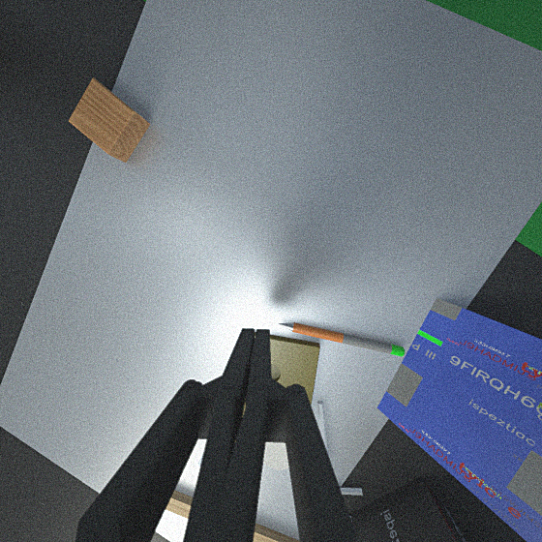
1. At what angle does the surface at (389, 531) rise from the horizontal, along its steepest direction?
90 deg
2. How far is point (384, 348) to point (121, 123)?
27.2 cm
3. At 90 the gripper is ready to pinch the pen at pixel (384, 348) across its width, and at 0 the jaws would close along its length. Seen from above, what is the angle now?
8 deg
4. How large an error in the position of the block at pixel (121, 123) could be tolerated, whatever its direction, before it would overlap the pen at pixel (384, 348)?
19.4 cm
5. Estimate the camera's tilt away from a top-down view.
9 deg
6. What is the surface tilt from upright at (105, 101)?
90 deg
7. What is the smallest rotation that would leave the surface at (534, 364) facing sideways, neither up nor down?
45 deg
